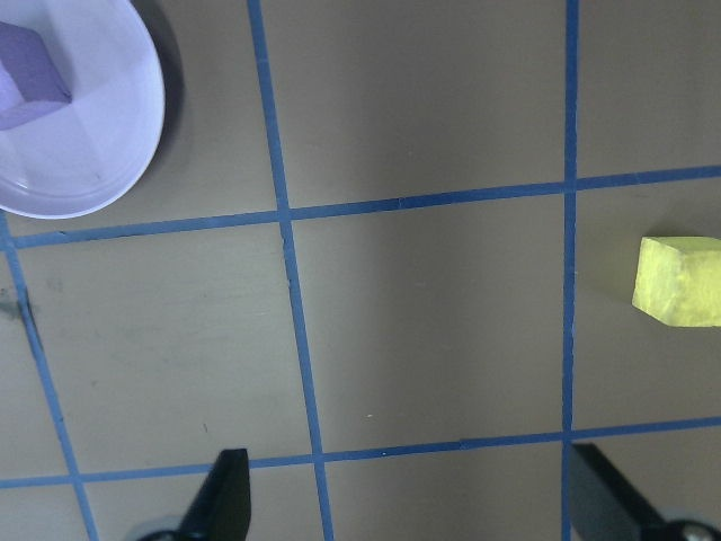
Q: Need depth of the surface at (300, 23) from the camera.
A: That's 40.0 cm.
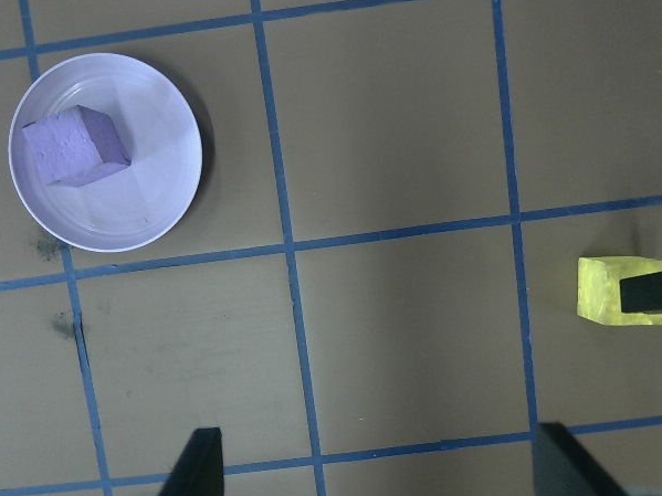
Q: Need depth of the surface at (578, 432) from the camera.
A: That's 55.3 cm.
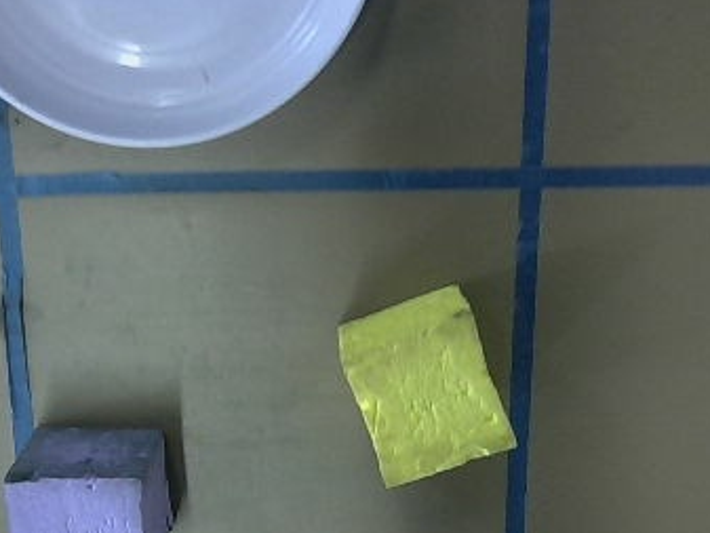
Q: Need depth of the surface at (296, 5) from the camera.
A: That's 42.2 cm.
